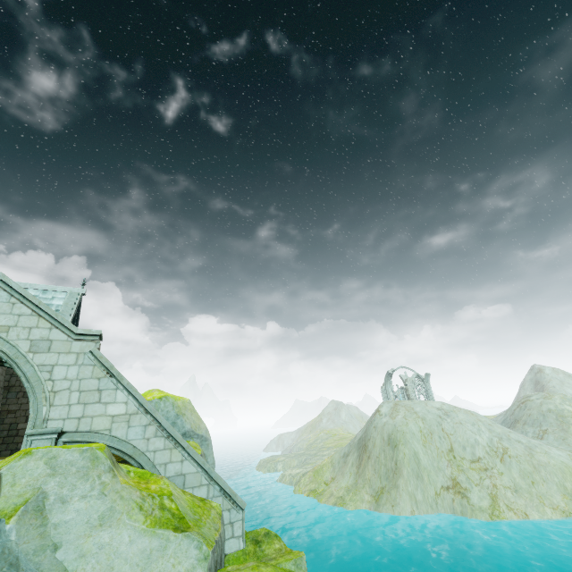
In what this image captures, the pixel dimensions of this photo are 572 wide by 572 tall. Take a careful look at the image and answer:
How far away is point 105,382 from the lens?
30.0 ft

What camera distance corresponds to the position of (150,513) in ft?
21.4

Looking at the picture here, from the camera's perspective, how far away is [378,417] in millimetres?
31062

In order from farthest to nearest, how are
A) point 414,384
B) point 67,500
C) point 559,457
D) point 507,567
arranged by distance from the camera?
point 414,384
point 559,457
point 507,567
point 67,500

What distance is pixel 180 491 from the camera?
27.1 ft

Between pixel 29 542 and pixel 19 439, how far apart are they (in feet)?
42.0

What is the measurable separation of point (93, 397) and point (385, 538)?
84.5 ft

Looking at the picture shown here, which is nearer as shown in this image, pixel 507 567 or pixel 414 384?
pixel 507 567

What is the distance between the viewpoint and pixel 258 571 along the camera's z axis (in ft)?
22.5

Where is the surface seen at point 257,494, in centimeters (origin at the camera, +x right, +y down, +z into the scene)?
(-442, 3274, 4488)

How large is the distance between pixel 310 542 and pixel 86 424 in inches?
1028

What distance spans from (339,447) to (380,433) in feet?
79.1

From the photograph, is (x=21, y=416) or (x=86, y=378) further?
(x=21, y=416)

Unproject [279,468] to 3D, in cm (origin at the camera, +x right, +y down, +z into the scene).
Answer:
(-116, 3153, 4934)

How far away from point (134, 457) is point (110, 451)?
1.21 metres

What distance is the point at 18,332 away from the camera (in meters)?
8.68

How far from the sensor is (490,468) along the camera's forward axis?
24.1 meters

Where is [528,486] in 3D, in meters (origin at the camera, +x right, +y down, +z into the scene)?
(18.94, 15.66, 22.33)

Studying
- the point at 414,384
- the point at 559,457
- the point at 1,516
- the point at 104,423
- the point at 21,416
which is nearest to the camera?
the point at 1,516

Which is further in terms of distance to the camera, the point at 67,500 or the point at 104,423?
the point at 104,423

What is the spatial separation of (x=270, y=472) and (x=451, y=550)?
34.1 meters

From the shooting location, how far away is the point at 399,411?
1189 inches

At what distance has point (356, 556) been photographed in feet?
71.8
